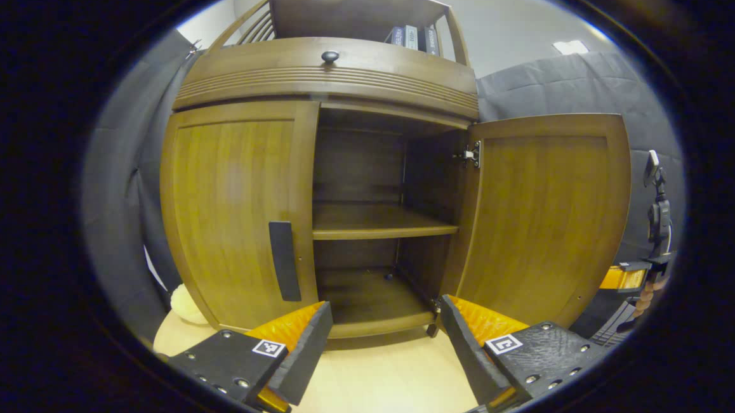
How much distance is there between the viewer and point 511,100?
91.2cm

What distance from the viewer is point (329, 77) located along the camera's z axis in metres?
0.256

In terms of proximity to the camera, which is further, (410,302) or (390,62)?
(410,302)

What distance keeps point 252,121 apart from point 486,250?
471 mm

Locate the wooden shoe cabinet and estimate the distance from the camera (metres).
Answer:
(332, 78), 0.258 metres

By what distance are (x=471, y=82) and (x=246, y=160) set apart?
1.501 feet

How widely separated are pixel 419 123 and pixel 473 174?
0.515ft

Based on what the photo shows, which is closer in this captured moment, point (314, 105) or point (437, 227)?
point (314, 105)

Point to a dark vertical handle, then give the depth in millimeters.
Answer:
(281, 261), 271 millimeters

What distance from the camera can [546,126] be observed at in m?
0.183

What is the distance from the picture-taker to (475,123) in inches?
13.24

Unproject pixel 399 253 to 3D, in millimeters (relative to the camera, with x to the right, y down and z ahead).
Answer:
(122, 207, 757)

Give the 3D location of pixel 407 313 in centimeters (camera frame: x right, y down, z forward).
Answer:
(10.6, 34.2, 49.2)

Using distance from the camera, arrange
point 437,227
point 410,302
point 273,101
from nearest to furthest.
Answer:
1. point 273,101
2. point 437,227
3. point 410,302

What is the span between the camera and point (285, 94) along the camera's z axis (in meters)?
0.249

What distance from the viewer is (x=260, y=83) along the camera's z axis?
231mm

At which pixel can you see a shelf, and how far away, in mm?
[376,219], 437 mm

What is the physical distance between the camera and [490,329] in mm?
82

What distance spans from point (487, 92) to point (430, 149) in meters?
0.985

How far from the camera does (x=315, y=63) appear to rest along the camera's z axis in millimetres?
245
